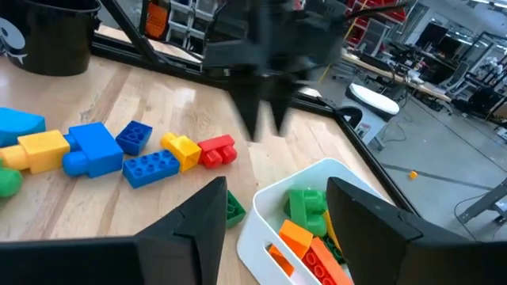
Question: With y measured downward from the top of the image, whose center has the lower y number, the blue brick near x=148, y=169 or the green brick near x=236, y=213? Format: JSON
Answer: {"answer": "the blue brick"}

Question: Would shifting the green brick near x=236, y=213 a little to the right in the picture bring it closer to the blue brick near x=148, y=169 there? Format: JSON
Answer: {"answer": "no"}

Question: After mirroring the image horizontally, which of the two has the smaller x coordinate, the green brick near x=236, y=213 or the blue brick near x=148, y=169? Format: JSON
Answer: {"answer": "the green brick"}

